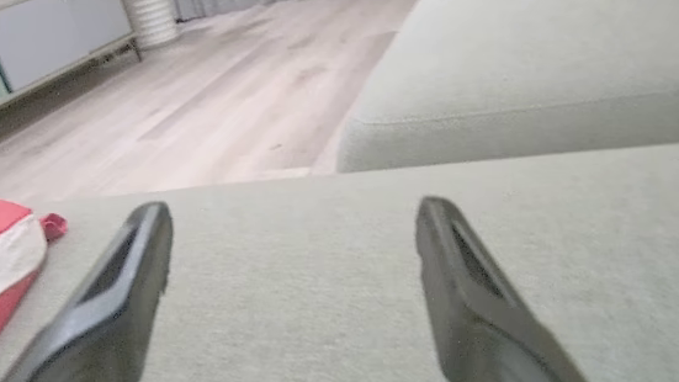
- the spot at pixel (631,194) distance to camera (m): 0.36
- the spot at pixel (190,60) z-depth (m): 2.88
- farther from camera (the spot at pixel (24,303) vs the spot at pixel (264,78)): spot at pixel (264,78)
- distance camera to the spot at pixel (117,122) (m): 2.17
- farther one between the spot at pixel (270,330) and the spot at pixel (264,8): spot at pixel (264,8)
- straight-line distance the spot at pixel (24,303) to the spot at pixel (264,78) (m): 1.94
